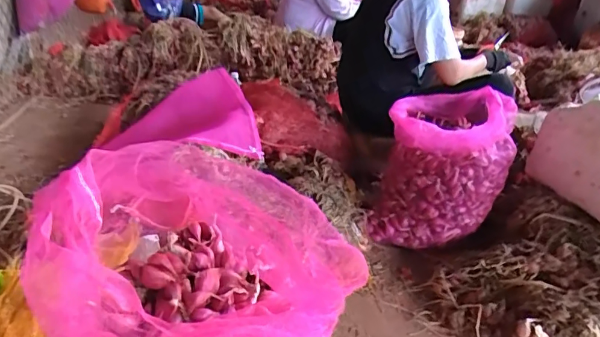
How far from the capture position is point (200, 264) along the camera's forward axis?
0.514 metres

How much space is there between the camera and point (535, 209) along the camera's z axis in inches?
47.91

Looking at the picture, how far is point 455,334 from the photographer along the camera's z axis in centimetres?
104.8

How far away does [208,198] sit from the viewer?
116.1 cm

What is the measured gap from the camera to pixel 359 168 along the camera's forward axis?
1.546 meters

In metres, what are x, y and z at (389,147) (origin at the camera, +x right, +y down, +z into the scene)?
(0.306, -0.071, 1.533)

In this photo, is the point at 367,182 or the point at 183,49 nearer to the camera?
the point at 367,182

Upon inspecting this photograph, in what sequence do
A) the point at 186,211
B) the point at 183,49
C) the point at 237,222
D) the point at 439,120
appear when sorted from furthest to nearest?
the point at 183,49
the point at 439,120
the point at 237,222
the point at 186,211

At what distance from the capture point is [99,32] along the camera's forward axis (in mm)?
2359

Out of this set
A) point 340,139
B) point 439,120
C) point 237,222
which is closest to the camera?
point 237,222

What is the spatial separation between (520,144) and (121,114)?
137.2 cm

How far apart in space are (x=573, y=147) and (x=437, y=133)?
0.410 meters

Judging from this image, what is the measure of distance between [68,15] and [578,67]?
7.376ft

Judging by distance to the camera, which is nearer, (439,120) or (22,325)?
(22,325)

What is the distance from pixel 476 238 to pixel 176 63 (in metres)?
1.407

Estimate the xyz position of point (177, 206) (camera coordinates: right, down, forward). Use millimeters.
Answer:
(-272, 83, 993)

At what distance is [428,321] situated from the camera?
1081 mm

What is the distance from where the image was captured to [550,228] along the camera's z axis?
1159mm

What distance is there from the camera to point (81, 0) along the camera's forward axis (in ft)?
7.144

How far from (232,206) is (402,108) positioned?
57.6 cm

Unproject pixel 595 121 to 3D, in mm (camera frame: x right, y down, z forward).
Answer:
(790, -125, 1198)

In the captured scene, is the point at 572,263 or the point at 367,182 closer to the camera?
the point at 572,263

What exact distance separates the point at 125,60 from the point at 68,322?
184.8 cm
